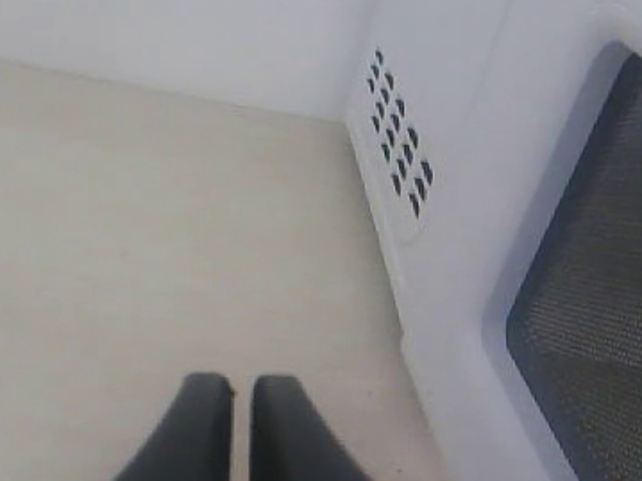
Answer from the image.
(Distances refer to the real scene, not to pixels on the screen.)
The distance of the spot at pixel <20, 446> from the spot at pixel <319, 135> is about 14.6 in.
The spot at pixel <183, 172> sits 22.2 in from the camera.
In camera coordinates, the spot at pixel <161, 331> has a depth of 16.8 in.
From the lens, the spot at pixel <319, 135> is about 25.9 in away.
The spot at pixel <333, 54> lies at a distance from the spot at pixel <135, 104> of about 5.8 in.
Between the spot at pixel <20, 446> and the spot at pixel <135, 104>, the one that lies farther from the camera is the spot at pixel <135, 104>.
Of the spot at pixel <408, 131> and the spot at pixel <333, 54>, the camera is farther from the spot at pixel <333, 54>.
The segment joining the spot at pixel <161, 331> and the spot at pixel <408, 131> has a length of 7.0 in.
